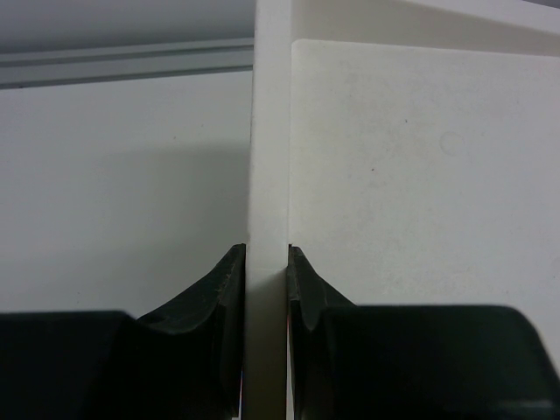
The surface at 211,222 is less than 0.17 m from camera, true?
no
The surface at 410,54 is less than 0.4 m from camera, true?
yes
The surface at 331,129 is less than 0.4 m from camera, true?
yes
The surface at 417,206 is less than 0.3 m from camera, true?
yes
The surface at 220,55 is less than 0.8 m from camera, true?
yes
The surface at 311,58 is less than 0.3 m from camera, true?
yes
